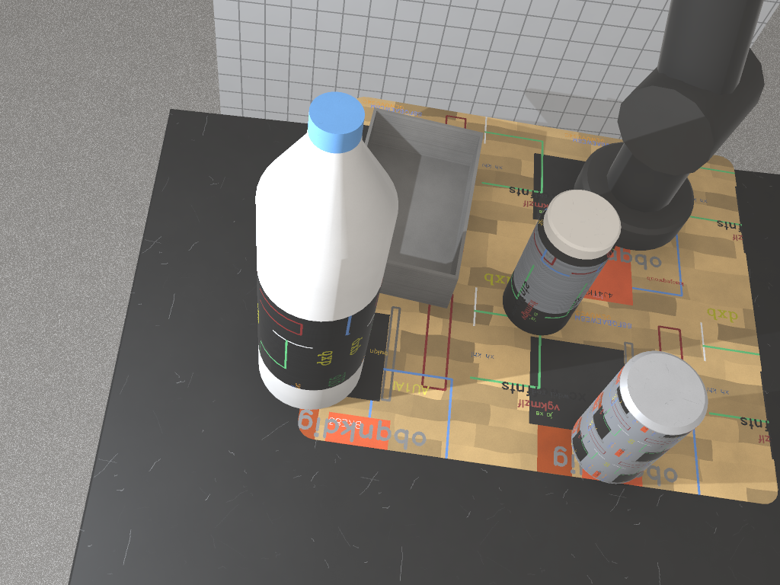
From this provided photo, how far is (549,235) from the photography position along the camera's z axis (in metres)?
0.652

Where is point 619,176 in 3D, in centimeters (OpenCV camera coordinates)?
(21.5, -10.9, 79.0)

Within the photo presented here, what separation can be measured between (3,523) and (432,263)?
113.1 cm

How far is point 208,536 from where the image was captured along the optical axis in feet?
2.088

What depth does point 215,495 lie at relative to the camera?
0.652 meters

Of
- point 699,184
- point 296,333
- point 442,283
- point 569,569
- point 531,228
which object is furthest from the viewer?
point 699,184

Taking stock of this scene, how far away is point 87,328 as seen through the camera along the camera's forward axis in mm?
1729

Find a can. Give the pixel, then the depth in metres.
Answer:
(639, 417), 0.598 metres

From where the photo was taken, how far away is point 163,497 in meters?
0.647

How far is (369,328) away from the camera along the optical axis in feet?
2.066

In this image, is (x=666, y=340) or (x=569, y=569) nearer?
(x=569, y=569)

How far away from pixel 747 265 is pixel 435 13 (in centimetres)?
55.3

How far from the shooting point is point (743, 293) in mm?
812

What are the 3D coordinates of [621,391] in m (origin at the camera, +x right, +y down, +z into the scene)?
(0.167, 0.071, 0.608)

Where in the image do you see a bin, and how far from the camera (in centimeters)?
(426, 201), 81.6 centimeters

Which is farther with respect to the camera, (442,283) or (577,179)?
(577,179)

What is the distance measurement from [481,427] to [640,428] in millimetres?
147

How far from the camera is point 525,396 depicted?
0.728m

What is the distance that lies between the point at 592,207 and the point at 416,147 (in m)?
0.233
